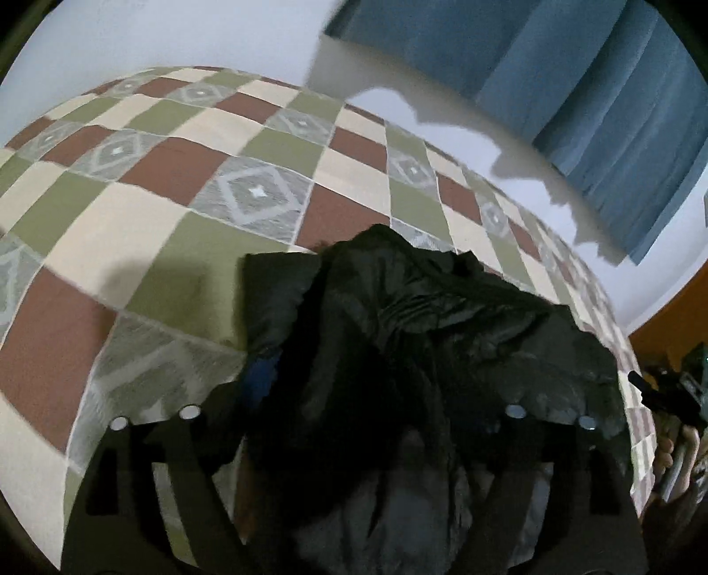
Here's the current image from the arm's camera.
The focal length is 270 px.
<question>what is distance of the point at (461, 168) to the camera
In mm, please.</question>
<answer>575 mm</answer>
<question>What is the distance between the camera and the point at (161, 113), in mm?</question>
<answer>261 mm</answer>
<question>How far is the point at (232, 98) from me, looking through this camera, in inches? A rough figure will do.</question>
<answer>14 in</answer>
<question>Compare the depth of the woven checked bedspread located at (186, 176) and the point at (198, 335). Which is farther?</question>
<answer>The woven checked bedspread located at (186, 176)</answer>
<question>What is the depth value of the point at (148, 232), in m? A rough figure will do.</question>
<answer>0.17 m</answer>
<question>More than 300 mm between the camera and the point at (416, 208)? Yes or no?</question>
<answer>Yes</answer>
